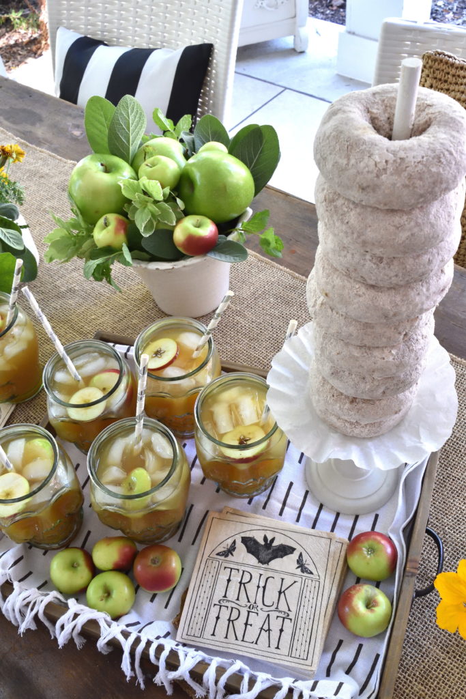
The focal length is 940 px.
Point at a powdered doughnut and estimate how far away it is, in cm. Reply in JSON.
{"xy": [387, 264], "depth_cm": 72.7}
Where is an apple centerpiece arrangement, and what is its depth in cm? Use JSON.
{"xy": [164, 192], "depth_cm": 100.1}
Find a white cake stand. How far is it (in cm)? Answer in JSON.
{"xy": [359, 457], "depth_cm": 85.8}
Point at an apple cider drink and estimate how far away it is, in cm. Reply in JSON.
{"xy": [237, 435], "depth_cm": 91.6}
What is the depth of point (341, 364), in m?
0.815
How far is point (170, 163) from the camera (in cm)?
102.4
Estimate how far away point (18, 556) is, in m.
0.922
